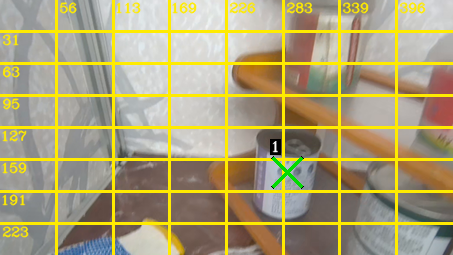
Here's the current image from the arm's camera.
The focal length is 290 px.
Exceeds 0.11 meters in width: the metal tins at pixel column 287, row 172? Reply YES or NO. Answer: NO
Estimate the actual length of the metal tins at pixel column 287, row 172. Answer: 0.110 meters
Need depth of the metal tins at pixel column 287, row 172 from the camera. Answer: 0.325 meters
